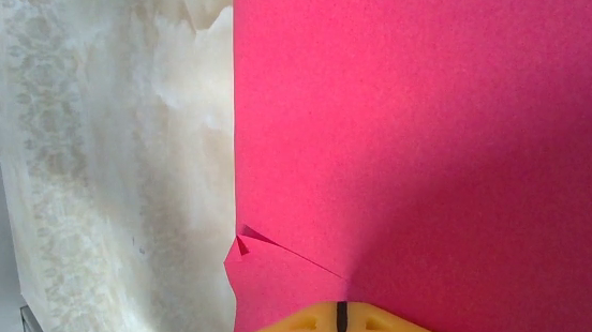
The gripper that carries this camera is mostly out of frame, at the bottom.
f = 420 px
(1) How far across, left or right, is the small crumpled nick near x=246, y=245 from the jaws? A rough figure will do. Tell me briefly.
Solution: 0.03 metres to the left or so.
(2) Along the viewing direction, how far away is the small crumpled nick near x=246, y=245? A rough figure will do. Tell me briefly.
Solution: Roughly 0.12 metres.
